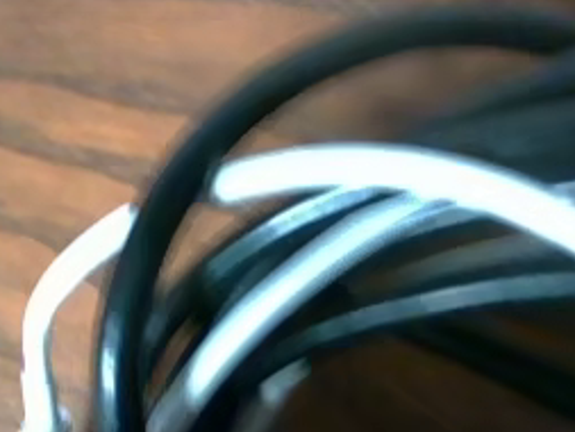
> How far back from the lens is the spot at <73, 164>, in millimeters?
Depth: 116mm.
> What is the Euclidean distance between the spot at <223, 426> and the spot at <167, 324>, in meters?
Straight line: 0.013m.
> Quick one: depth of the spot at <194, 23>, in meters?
0.111m from the camera.
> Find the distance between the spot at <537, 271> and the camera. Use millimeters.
Looks like 79mm.
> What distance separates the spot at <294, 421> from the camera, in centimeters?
Looks like 9.7cm.
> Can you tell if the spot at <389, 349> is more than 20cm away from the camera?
No
